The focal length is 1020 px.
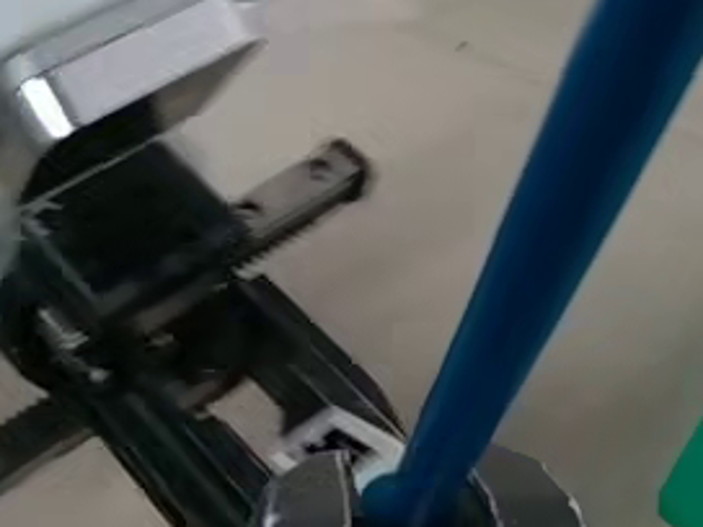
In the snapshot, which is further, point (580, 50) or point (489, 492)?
point (489, 492)

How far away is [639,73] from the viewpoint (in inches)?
2.24

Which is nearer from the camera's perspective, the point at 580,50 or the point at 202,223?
the point at 580,50

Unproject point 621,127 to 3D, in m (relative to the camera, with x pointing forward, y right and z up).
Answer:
(0.059, 0.015, 0.007)

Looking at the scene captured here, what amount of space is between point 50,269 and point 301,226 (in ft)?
0.203

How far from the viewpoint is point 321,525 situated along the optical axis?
76 millimetres

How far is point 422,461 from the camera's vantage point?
0.076m

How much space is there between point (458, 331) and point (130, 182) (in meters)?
0.153

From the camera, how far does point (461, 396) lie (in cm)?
7.1

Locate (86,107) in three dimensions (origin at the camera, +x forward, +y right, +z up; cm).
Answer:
(17.1, -4.4, 2.6)

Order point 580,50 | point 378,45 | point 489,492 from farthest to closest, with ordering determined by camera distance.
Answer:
point 378,45, point 489,492, point 580,50

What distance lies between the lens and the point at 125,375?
206mm

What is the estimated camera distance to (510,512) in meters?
0.079

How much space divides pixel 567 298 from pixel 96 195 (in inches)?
6.25

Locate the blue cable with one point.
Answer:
(621,78)

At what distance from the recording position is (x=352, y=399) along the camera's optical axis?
0.701 feet

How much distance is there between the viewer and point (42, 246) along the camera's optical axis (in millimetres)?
203

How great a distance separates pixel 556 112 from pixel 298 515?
0.036 metres
